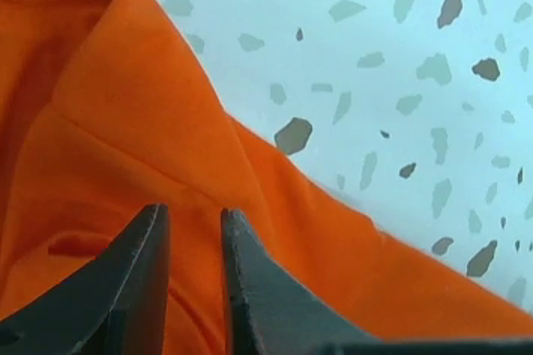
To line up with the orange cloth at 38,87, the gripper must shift left.
